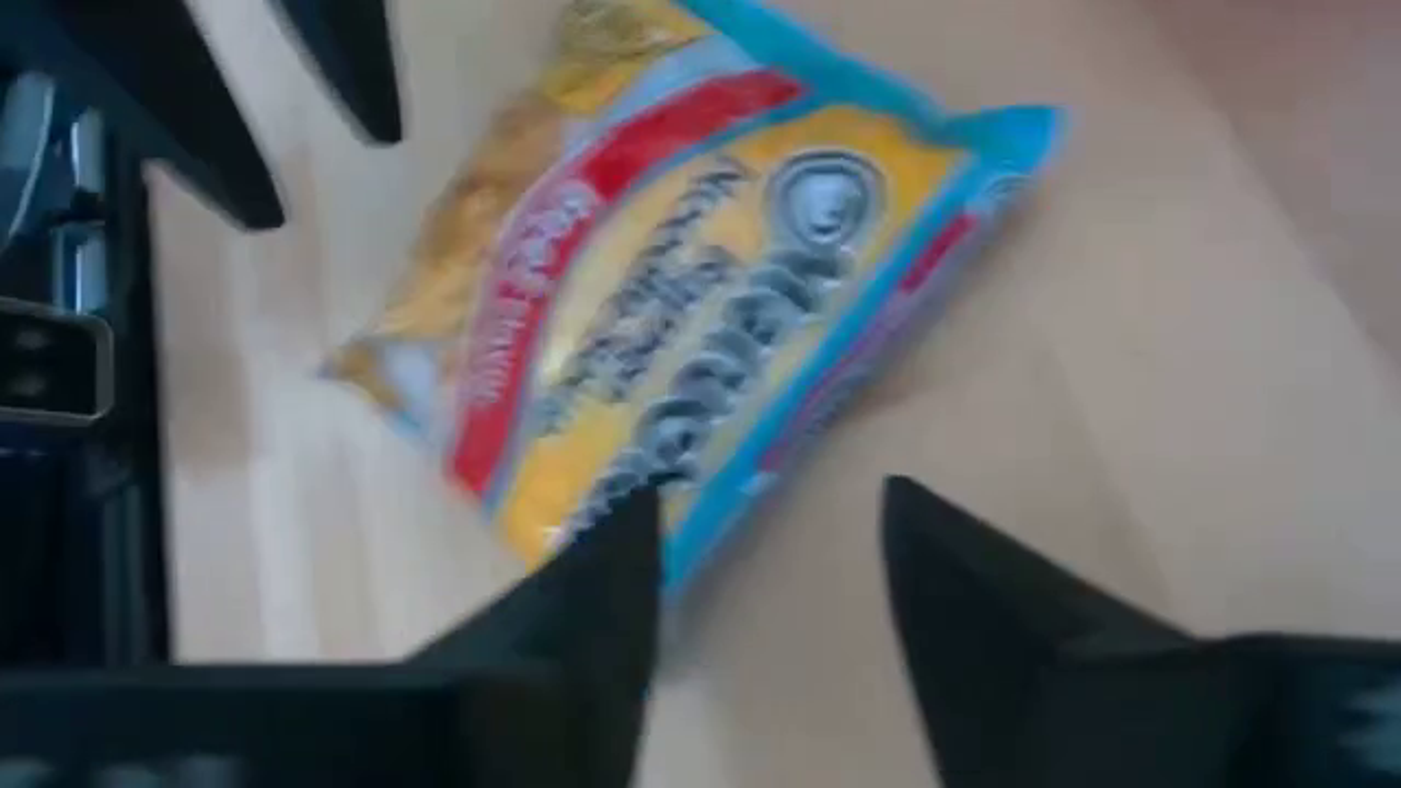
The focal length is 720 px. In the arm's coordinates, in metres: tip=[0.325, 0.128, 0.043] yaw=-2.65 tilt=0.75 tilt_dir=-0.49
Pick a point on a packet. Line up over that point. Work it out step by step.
Packet: pixel (723, 204)
Spot straight below the gripper: (848, 530)
Error right in the image ≈ -0.013 m
Error up in the image ≈ 0.064 m
Image right, in the arm's axes = (cos(yaw), sin(yaw)) = (cos(-2.65), sin(-2.65)) = (-0.882, -0.472)
Image up, in the arm's axes = (-sin(yaw), cos(yaw)) = (0.472, -0.882)
Move = error right · image right + error up · image up = -0.013 · (-0.882, -0.472) + 0.064 · (0.472, -0.882) = (0.042, -0.050) m
Goal = tip + move = (0.325, 0.128) + (0.042, -0.050) = (0.367, 0.078) m
Distance to move = √(0.042² + (-0.050)²) = 0.065 m
Lined up before the move (within 0.02 m)? 0.065 ≥ 0.02, so no
